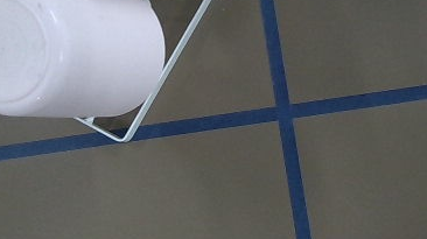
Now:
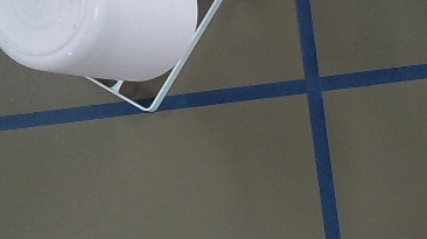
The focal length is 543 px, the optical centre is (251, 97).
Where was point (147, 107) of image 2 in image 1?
[121, 138]
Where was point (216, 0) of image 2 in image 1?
[187, 31]
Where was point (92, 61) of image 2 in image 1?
[60, 103]
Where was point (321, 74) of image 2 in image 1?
[291, 101]
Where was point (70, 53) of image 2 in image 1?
[35, 99]
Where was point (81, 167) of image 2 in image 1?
[56, 199]
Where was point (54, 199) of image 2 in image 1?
[30, 232]
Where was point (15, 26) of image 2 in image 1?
out of view
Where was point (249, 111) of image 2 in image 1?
[221, 139]
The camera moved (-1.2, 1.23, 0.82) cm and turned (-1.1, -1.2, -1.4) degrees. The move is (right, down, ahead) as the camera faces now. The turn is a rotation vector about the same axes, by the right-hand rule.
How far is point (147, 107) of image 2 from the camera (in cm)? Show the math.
Match in image 1: (121, 138)
Lens distortion: small
Without the rotation = (121, 138) rotated by (1.1, 1.2, 1.4) degrees = (132, 124)
Parallax in y = 124 − 107 = 17 px
Pixels from centre = 124 − 97 = 27 px
Depth = (focal length × move down − pixels from centre × move ahead) / parallax = (543 × 1.23 − 27 × 0.82) / 17 = (667.89 − 22.14) / 17 = 645.75 / 17 = 38.0 cm
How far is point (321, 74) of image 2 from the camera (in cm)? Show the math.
Match in image 1: (291, 101)
Lens distortion: small
Without the rotation = (291, 101) rotated by (1.1, 1.2, 1.4) degrees = (302, 92)
Parallax in x = 302 − 321 = -19 px
Pixels from centre = 302 − 251 = 51 px
Depth = (focal length × move right − pixels from centre × move ahead) / parallax = (543 × (-1.2) − 51 × 0.82) / (-19) = (-651.6 − 41.82) / (-19) = -693.42 / (-19) = 36.5 cm
